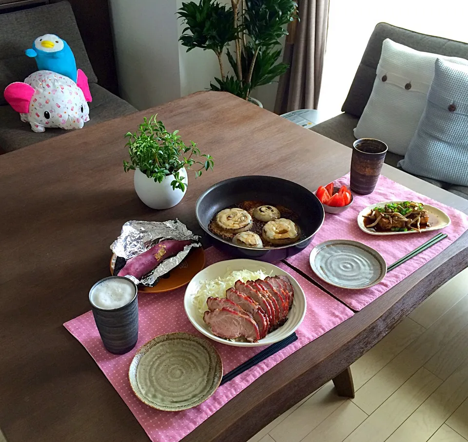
How far is it from the white ceramic plate seen at <252, 267> over to the white plush toy with pink ears seen at <51, 100>? Answer in a sentence.

The distance separating the white ceramic plate seen at <252, 267> and the white plush toy with pink ears seen at <51, 100> is roughly 1.38 m.

The white plush toy with pink ears seen at <51, 100> — depth? Answer in a sentence.

The camera is separated from the white plush toy with pink ears seen at <51, 100> by 2.46 m.

For this image, determine the depth of the round plate with roast pork seen at <245, 303>. Answer in a sentence.

The picture puts the round plate with roast pork seen at <245, 303> at a depth of 1.25 m.

What's the camera depth reading for pixel <63, 362>? Answer in a sentence.

Seen from the camera, pixel <63, 362> lies at a depth of 1.21 m.

Depth of the white ceramic plate seen at <252, 267> from the viewer? Answer in a sentence.

The range from the camera to the white ceramic plate seen at <252, 267> is 1.37 m.

